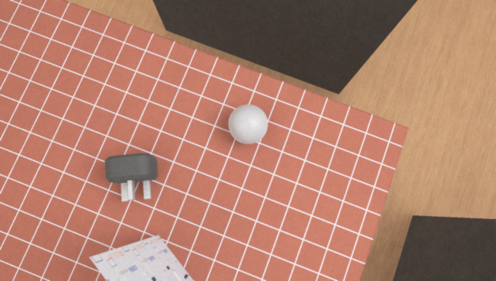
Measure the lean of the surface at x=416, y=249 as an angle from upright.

approximately 0 degrees

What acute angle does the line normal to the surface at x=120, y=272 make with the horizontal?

approximately 0 degrees

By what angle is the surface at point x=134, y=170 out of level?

approximately 0 degrees

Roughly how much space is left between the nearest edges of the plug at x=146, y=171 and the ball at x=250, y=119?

approximately 3.1 inches

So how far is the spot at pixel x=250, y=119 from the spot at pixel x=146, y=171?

approximately 4.3 inches

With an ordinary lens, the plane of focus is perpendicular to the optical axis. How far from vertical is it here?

approximately 80 degrees

